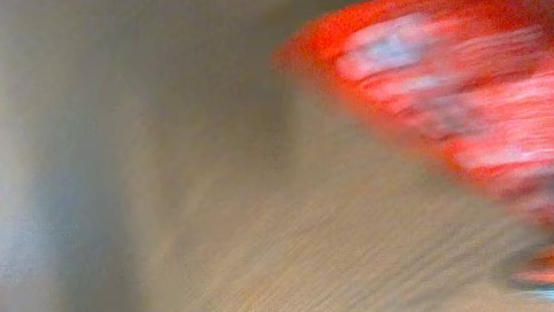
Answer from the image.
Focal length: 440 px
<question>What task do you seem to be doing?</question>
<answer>Unclear, possibly handling a packaged item</answer>
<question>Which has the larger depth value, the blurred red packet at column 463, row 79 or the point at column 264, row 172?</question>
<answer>the point at column 264, row 172</answer>
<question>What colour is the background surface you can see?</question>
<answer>It is mostly a brownish grey.</answer>
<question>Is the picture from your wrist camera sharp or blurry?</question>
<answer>It is very blurry, with streaks that suggest motion.</answer>
